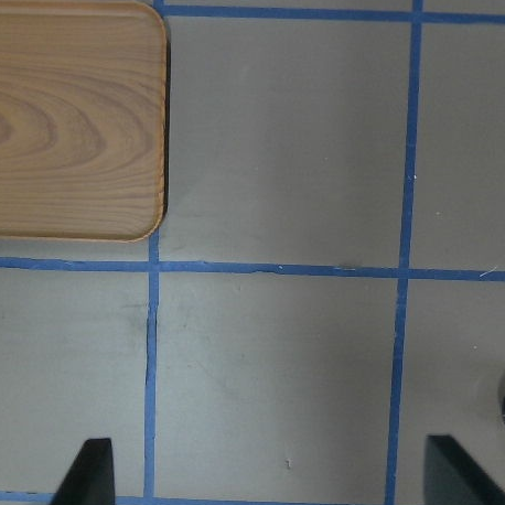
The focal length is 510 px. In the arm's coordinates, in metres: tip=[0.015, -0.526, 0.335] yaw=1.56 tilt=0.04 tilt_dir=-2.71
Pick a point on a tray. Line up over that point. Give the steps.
Tray: pixel (18, 111)
Going straight down, the gripper lands at: (245, 300)
Error right in the image ≈ -0.215 m
Error up in the image ≈ 0.184 m
Image right, in the arm's axes = (cos(yaw), sin(yaw)) = (cos(1.56), sin(1.56)) = (0.011, 1.000)
Image up, in the arm's axes = (-sin(yaw), cos(yaw)) = (-1.000, 0.011)
Move = error right × image right + error up × image up = -0.215 × (0.011, 1.000) + 0.184 × (-1.000, 0.011) = (-0.186, -0.213) m
New position = tip + move = (0.015, -0.526) + (-0.186, -0.213) = (-0.171, -0.739) m
Length of the move = √((-0.186)² + (-0.213)²) = 0.283 m
Lined up to begin with (within 0.02 m)? 0.283 ≥ 0.02, so no
